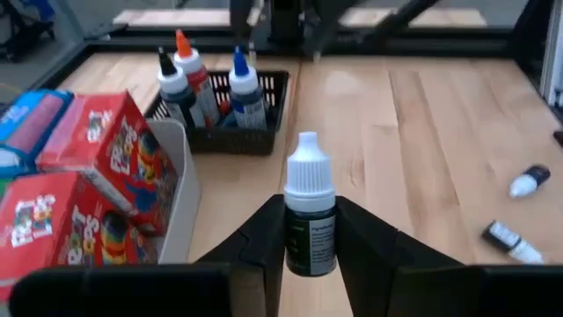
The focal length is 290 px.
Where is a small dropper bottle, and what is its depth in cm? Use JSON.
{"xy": [310, 196], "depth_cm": 9.4}
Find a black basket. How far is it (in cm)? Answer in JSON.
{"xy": [231, 140], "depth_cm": 31.5}
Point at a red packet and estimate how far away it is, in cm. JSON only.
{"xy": [102, 143], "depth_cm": 19.6}
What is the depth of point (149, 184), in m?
0.25
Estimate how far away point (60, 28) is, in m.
2.52
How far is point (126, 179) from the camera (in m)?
0.22
